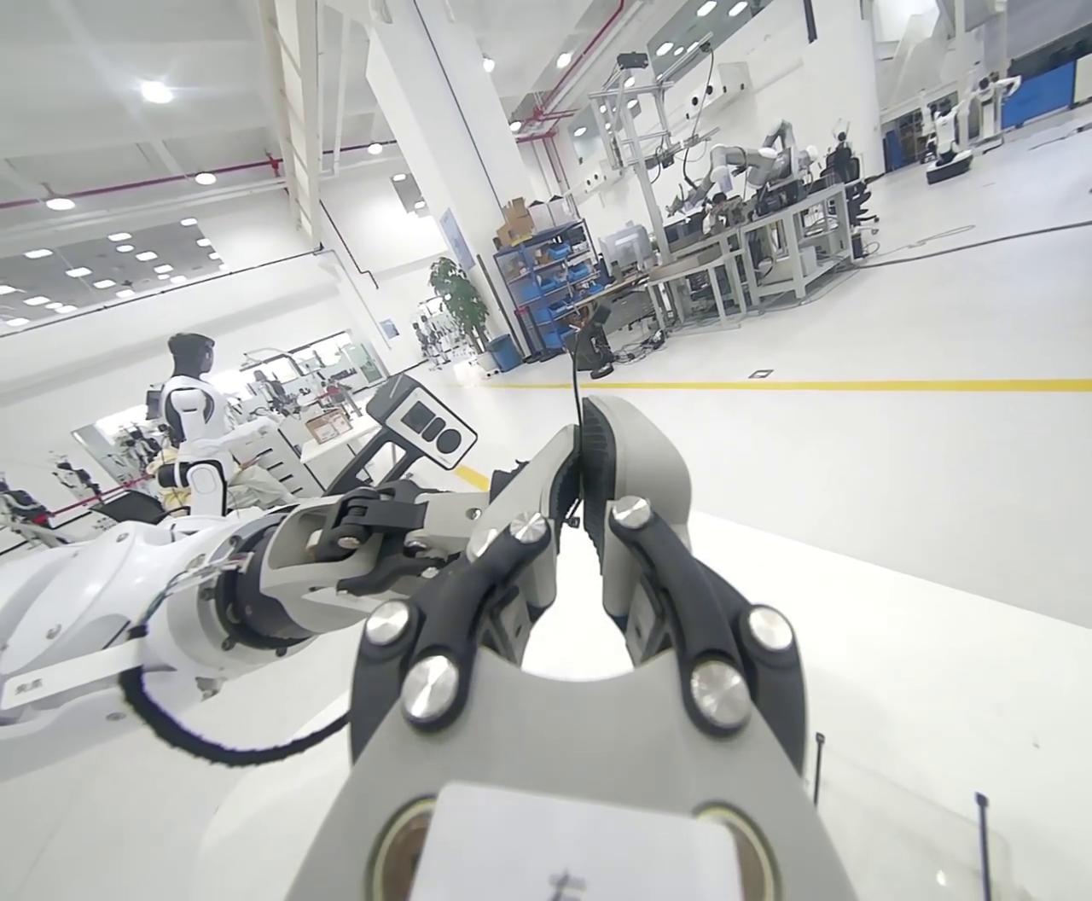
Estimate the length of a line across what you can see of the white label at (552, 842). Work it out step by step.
Physical size ≈ 3.5 cm
Opposite edges: (426, 842), (733, 842)
Apparent size = 733 - 426 = 307 px
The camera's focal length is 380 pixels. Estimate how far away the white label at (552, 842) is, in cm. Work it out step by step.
Distance = focal length * physical size / apparent size = 380 * 3.5 / 307 = 4.3 cm
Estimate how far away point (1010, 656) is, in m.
0.270
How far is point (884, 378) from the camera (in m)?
1.851
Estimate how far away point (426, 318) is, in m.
6.059
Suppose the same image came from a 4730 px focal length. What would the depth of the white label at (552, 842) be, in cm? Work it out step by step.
Distance = focal length * physical size / apparent size = 4730 * 3.5 / 307 = 53.9 cm
